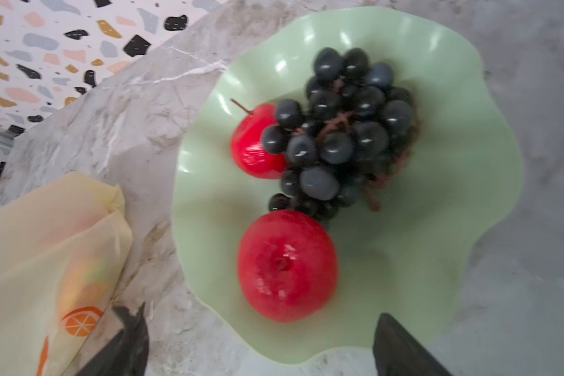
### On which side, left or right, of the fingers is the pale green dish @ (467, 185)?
Right.

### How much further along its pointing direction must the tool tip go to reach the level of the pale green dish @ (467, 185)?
Approx. 68 mm.

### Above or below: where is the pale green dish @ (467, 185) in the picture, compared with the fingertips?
Above.

